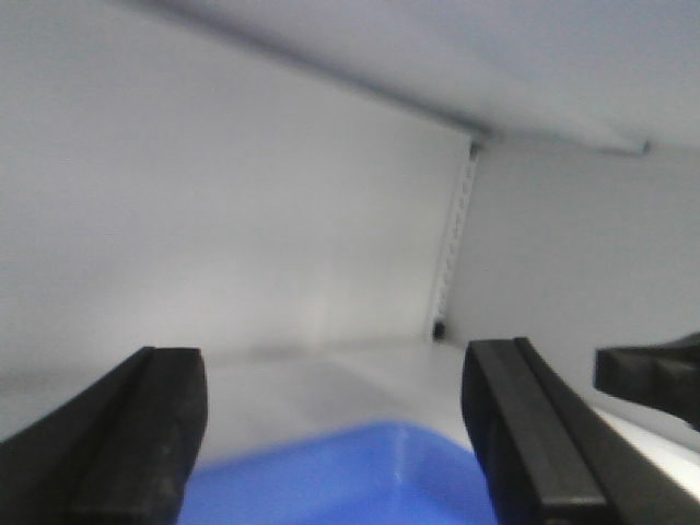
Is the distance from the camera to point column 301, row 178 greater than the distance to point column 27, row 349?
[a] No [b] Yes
b
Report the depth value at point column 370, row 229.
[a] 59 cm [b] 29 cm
a
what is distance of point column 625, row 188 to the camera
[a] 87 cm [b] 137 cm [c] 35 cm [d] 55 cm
d
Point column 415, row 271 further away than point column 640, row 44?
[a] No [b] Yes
b
